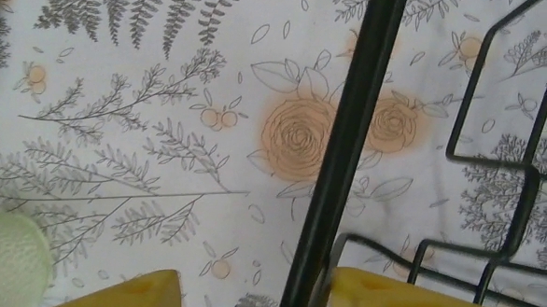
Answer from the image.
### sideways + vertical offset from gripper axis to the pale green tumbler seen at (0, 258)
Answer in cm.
Shift 11.4 cm to the left and 4.3 cm down.

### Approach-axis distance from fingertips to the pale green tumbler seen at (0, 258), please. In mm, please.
58 mm.

